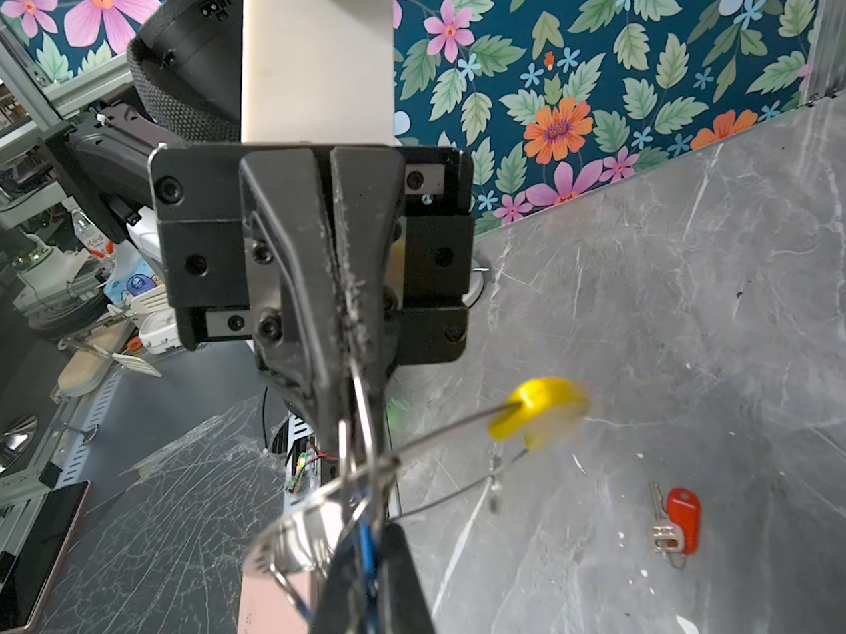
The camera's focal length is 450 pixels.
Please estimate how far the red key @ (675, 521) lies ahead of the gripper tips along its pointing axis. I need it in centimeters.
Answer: around 17.1 cm
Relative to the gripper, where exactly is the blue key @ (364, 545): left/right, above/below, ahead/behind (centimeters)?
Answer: right: 0.0 cm; up: 1.6 cm; back: 1.1 cm
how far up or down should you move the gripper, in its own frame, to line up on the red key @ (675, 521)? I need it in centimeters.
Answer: down: 21.8 cm
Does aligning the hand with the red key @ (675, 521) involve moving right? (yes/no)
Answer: yes
